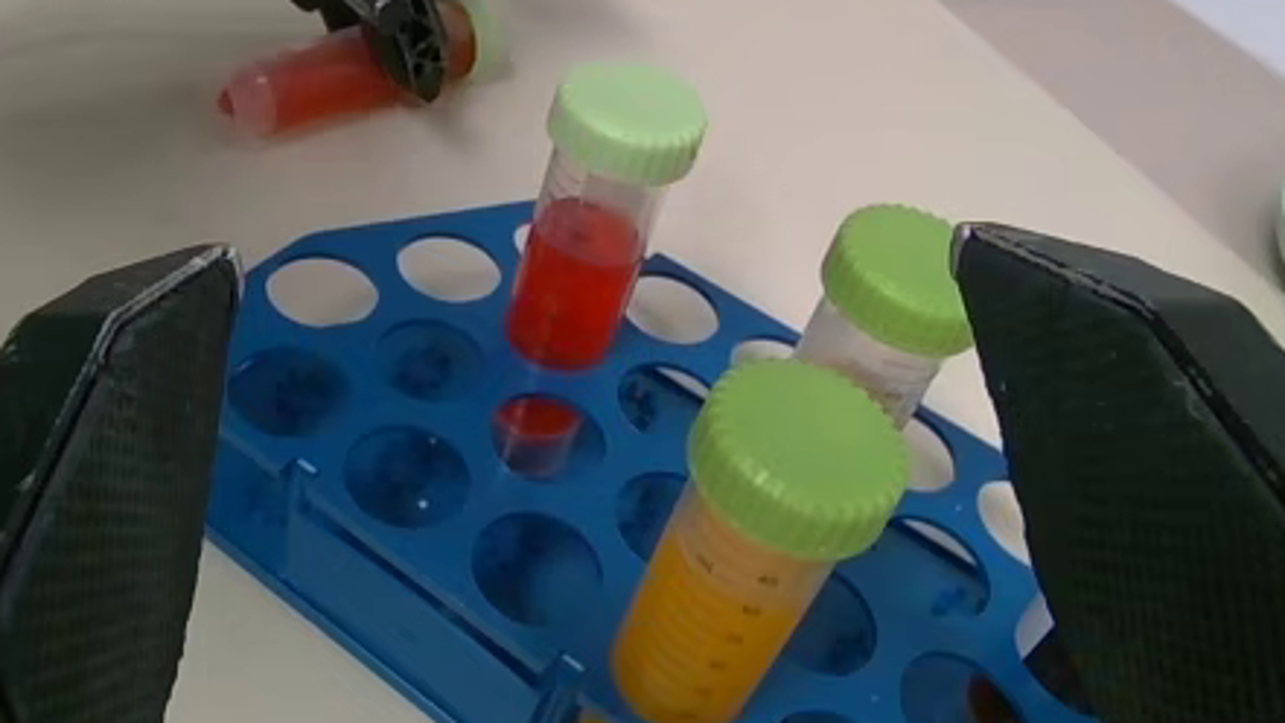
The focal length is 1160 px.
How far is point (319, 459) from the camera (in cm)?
25.2
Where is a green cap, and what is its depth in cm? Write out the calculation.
Position in the image: (796, 462)
Edge pixels: (703, 410), (895, 507)
Apparent size = sqrt((895 - 703)^2 + (507 - 410)^2) = 215 px
Actual size: about 3.3 cm
Distance from the camera = focal length * actual size / apparent size = 1160 * 3.3 / 215 = 17.8 cm
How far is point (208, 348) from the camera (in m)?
0.09
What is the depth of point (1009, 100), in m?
0.55
